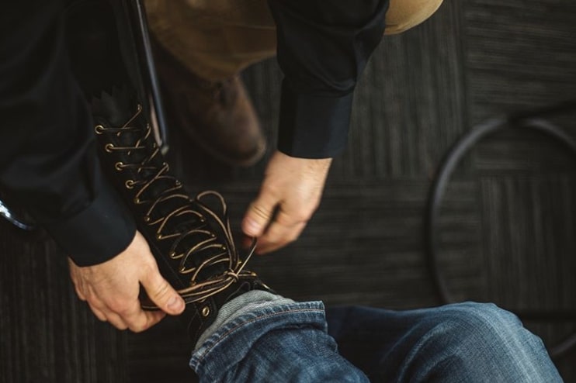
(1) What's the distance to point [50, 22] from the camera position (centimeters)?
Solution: 78.0cm
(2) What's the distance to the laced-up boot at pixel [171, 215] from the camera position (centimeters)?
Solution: 98.0cm
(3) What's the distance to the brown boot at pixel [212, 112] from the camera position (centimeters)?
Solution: 127.8cm
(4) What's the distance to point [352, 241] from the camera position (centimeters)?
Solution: 142.0cm
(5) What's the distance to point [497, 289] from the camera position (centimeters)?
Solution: 151.1cm
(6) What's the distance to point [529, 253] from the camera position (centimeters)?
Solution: 154.7cm
